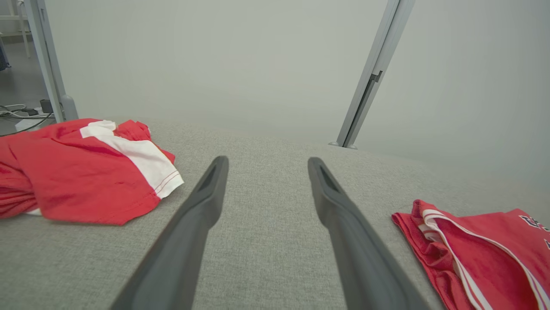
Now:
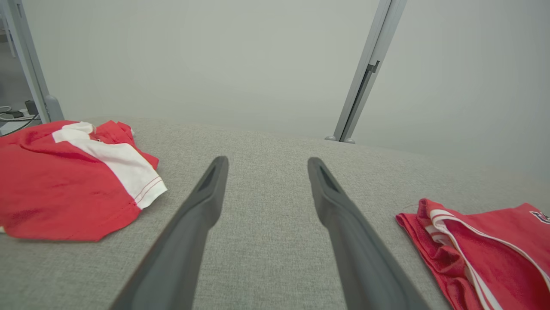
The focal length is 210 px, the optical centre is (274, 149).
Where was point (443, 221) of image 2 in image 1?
[434, 220]
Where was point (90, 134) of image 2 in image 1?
[114, 131]
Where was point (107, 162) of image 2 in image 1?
[130, 156]
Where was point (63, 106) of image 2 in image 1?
[78, 105]
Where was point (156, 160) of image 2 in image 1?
[173, 156]
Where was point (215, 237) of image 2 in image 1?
[225, 226]
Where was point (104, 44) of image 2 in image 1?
[121, 48]
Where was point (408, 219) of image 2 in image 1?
[403, 218]
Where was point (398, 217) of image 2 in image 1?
[393, 216]
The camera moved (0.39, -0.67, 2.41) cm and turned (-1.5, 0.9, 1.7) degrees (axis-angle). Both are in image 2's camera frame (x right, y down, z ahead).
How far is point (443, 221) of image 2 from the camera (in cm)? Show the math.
Match in image 1: (434, 220)
Lens distortion: small
Corrected for the turn = (434, 220) rotated by (1.5, -0.9, -1.7) degrees = (429, 209)
Disparity in x = 429 − 443 = -14 px
Pixels from centre = 429 − 274 = 155 px
Depth = (focal length × move right − pixels from centre × move ahead) ÷ disparity = (210 × 0.39 − 155 × 2.41) ÷ (-14) = (81.9 − 373.55) ÷ (-14) = -291.65 ÷ (-14) = 20.8 cm
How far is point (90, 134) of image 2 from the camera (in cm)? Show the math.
Match in image 1: (114, 131)
Lens distortion: too large to triangulate
Depth ≈ 25.0 cm
